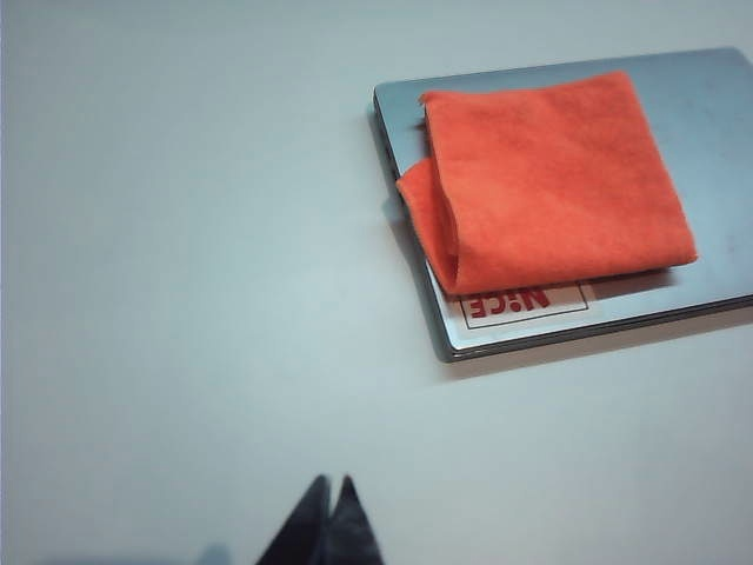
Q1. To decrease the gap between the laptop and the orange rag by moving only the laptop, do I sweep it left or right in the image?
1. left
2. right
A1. 1

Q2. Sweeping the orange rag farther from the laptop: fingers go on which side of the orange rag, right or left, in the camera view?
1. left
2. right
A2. 2

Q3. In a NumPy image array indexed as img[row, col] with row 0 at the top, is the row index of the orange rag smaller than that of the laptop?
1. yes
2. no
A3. 2

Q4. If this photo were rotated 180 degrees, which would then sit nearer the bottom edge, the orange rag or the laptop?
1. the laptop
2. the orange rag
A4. 1

